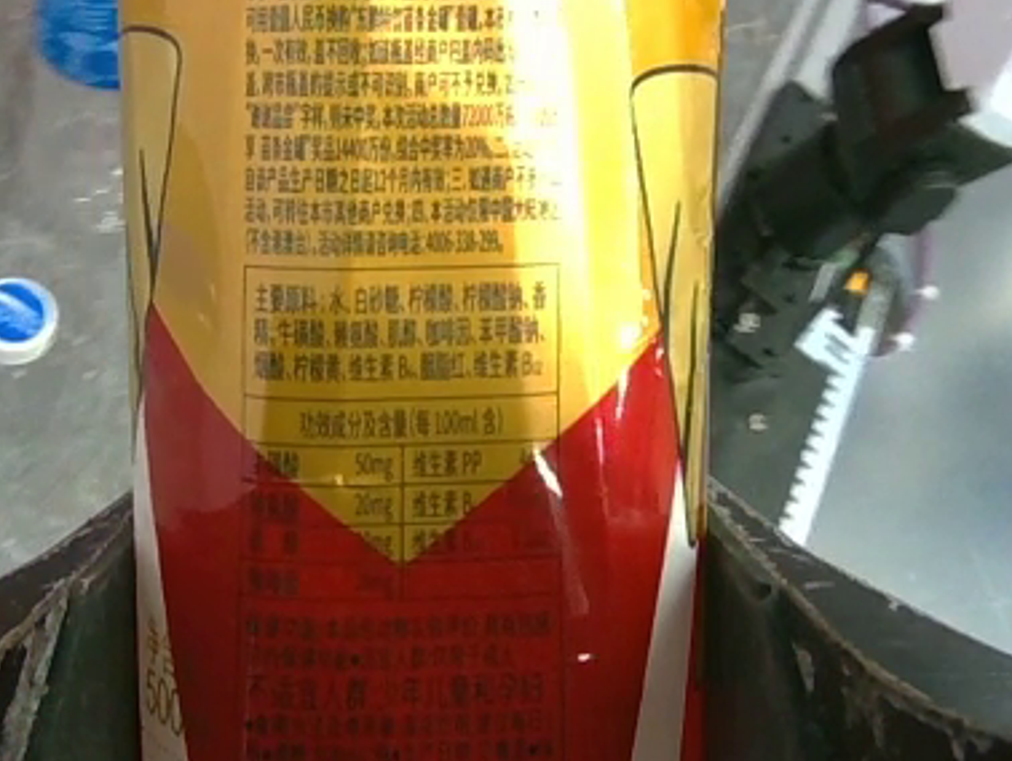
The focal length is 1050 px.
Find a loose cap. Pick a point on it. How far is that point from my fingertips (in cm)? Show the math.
Where the fingertips would meet: at (430, 495), depth ≈ 14.9 cm
Loose cap: at (12, 320), depth ≈ 39.0 cm
Ahead = object depth - fingertip depth = 39.0 - 14.9 = 24.1 cm
Right of the fingertips ≈ -15.9 cm
Down from the fingertips ≈ -3.3 cm
Distance = √(ahead² + right² + down²) = √(24.1² + (-15.9)² + (-3.3)²) = 29.1 cm
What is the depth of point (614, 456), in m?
0.10
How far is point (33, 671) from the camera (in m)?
0.08
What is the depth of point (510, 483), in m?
0.10
